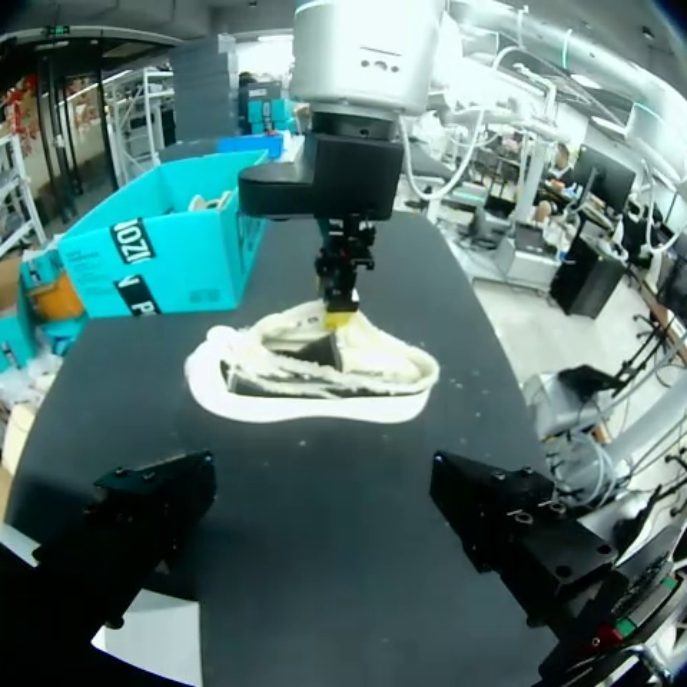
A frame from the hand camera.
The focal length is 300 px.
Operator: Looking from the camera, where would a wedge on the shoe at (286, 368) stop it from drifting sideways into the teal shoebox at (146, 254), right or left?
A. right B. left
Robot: B
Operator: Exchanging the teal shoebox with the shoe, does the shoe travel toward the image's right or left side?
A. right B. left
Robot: B
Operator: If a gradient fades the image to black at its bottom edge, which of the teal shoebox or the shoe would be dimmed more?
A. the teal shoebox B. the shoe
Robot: B
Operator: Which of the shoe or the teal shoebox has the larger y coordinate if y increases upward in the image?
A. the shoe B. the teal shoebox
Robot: B
